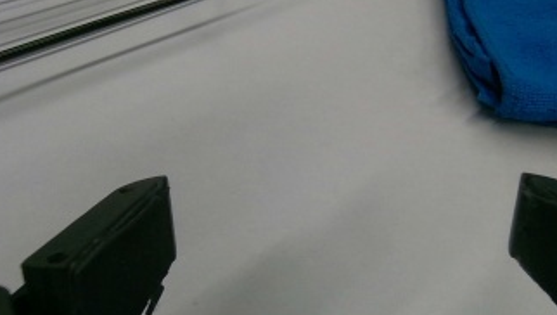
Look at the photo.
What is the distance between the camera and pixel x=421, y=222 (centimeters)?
15.3 centimeters
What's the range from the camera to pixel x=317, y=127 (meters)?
0.182 meters
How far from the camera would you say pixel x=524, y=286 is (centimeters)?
13.9 centimeters
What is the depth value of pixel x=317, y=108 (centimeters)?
18.9 centimeters
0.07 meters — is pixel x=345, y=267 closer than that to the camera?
no
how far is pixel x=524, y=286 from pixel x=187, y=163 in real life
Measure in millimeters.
147 millimeters
